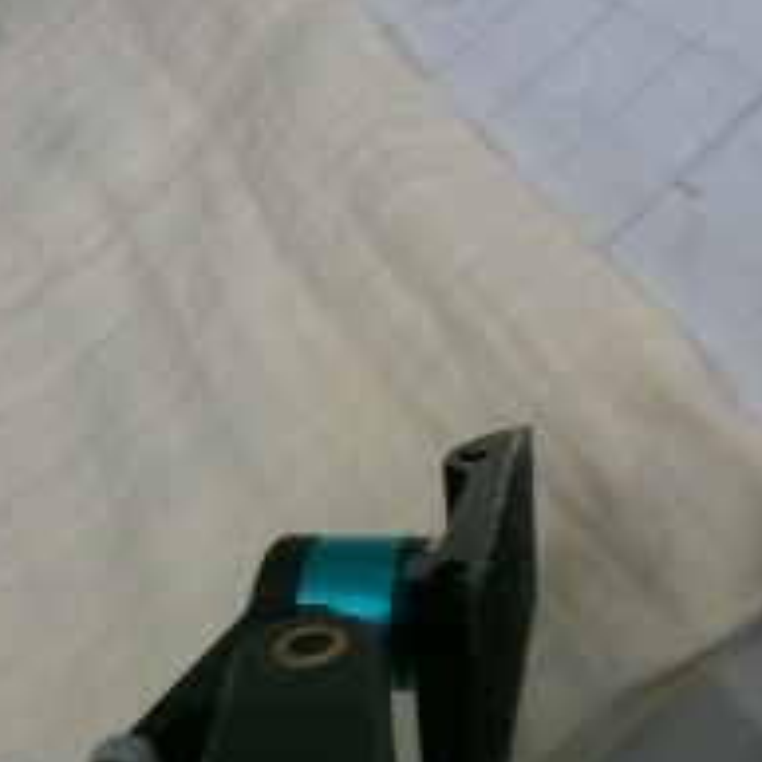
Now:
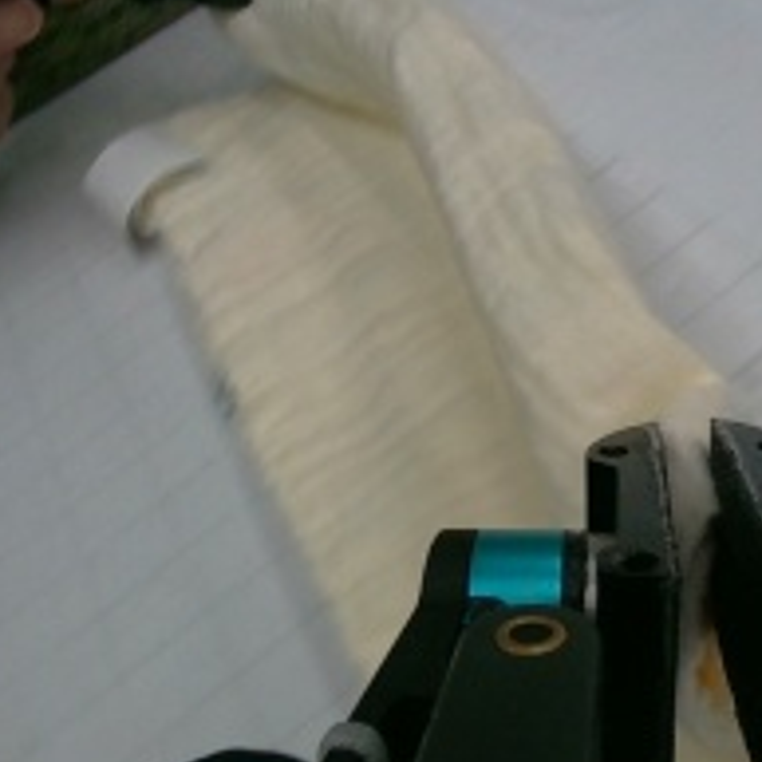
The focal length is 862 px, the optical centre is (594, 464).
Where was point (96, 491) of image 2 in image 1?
out of view
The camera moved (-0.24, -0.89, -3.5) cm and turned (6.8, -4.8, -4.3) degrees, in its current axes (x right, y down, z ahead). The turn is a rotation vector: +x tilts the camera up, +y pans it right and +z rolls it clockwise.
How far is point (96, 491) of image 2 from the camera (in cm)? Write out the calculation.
Match in image 1: out of view, so can't triangulate
Depth ≈ 21.8 cm
